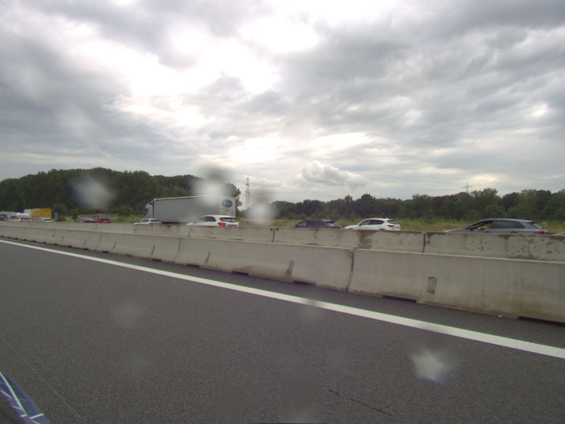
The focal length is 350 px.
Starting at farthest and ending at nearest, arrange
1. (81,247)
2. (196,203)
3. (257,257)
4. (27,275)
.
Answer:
(196,203) > (81,247) > (27,275) > (257,257)

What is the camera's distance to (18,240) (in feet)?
75.5

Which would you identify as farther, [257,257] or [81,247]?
[81,247]

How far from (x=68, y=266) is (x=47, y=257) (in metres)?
3.45

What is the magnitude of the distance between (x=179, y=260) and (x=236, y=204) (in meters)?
28.8

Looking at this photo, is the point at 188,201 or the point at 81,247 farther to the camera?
the point at 188,201

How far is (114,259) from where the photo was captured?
12.4 m

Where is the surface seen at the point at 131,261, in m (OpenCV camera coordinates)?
(-5.00, 1.61, 11.80)

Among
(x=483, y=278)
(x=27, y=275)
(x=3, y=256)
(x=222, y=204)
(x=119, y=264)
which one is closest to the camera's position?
(x=483, y=278)

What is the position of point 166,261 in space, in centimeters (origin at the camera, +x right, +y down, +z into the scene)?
(-355, 148, 1086)

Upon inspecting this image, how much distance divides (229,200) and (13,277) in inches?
1163

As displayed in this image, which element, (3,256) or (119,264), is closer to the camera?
(119,264)

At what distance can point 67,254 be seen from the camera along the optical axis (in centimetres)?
1405

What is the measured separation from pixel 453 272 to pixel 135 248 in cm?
1061

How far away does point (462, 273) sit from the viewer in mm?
5404

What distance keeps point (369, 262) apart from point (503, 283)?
212cm

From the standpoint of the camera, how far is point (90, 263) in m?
11.3

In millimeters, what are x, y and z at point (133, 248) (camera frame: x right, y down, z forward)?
(-5298, 1260, 12622)

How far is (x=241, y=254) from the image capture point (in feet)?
28.6

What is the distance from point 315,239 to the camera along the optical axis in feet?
41.8

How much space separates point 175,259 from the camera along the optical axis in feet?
34.8

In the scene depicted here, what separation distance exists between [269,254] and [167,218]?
39288mm

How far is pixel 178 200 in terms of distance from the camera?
4329 cm
